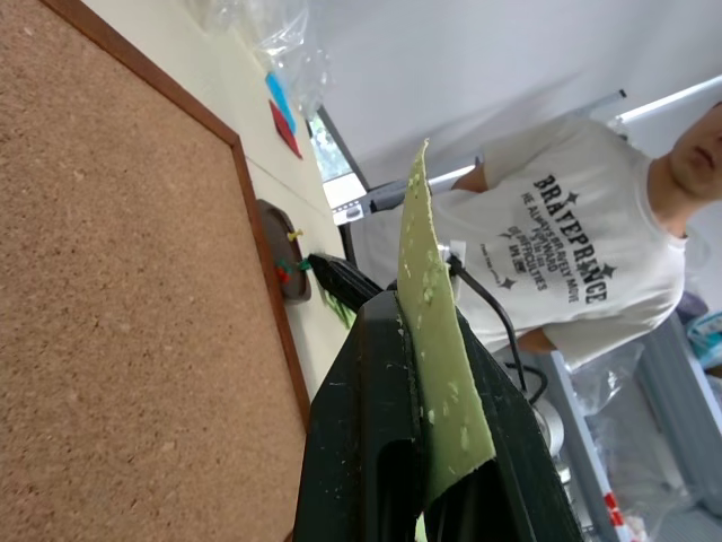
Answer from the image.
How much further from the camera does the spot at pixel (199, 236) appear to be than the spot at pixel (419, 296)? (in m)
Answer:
~0.175 m.
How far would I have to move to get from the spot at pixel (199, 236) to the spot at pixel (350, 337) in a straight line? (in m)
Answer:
~0.200 m.
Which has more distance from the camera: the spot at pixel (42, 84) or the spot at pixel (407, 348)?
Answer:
The spot at pixel (42, 84).
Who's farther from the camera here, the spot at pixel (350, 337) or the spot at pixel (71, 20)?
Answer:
The spot at pixel (71, 20).
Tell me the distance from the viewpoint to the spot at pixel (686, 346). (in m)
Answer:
~1.189 m.
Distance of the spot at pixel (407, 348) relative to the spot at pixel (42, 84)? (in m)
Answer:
~0.188 m.
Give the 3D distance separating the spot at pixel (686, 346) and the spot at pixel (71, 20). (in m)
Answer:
~1.451 m.
